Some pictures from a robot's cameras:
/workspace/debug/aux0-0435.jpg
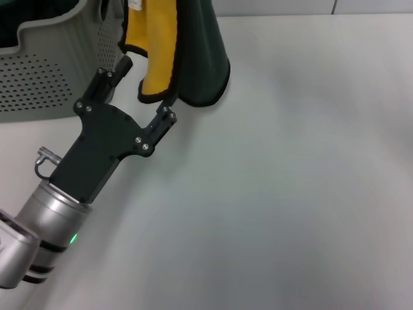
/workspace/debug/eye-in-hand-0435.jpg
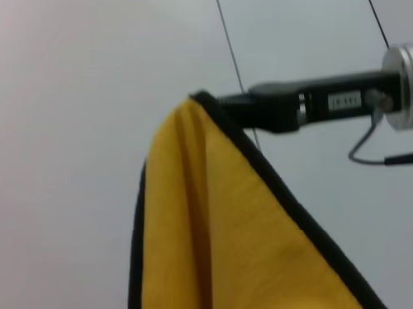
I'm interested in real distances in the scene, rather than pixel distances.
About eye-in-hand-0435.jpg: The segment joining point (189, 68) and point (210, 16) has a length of 10.2 cm.
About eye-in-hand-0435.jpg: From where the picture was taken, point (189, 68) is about 63.9 cm away.
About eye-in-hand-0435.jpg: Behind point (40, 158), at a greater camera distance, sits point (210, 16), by 18.7 cm.
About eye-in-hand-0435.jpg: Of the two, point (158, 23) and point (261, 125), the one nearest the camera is point (261, 125).
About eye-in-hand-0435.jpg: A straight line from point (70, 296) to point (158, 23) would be 35.5 cm long.
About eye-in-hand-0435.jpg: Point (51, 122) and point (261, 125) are 30.0 cm apart.
